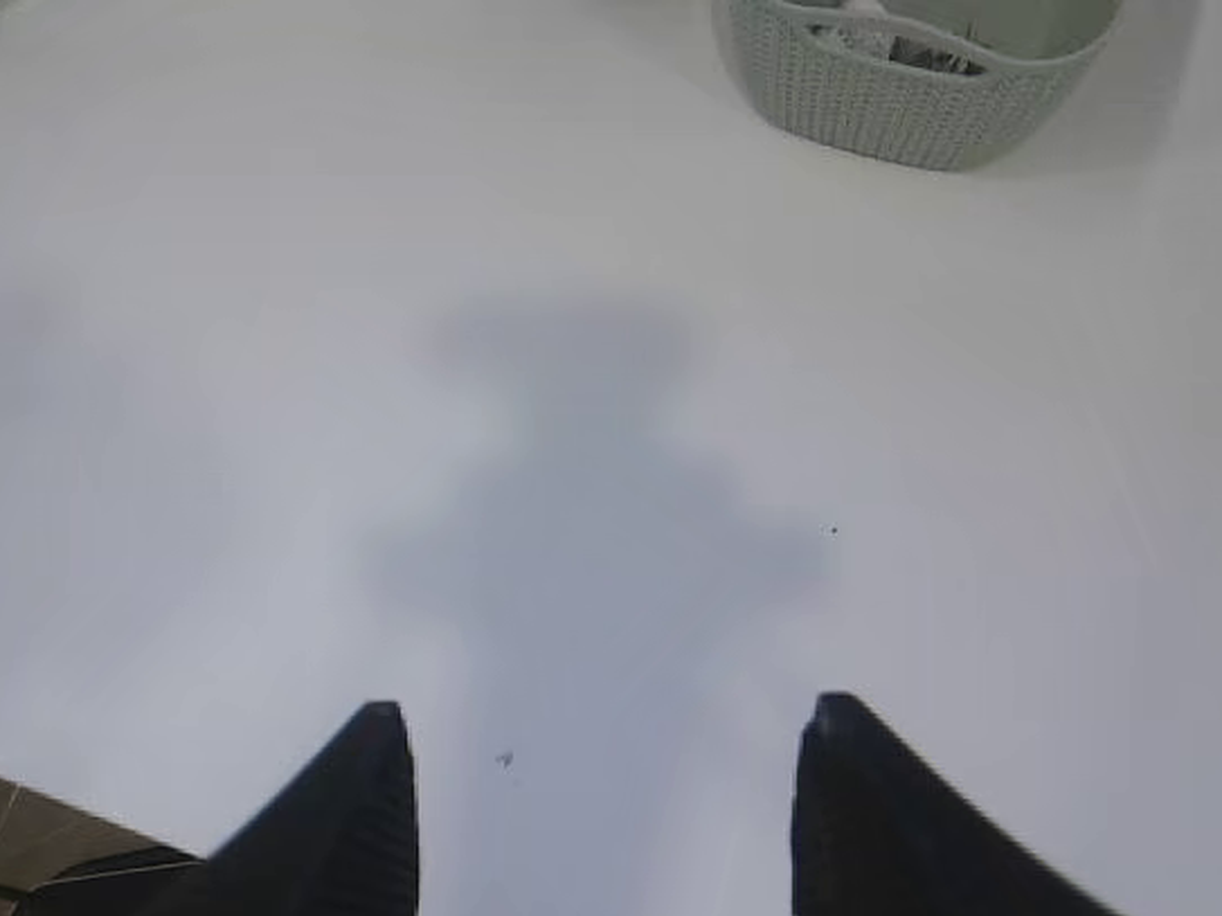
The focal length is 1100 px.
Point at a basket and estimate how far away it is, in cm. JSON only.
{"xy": [831, 77], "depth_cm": 43.2}
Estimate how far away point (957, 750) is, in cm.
41.6
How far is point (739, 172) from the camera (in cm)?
49.6
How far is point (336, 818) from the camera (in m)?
0.091
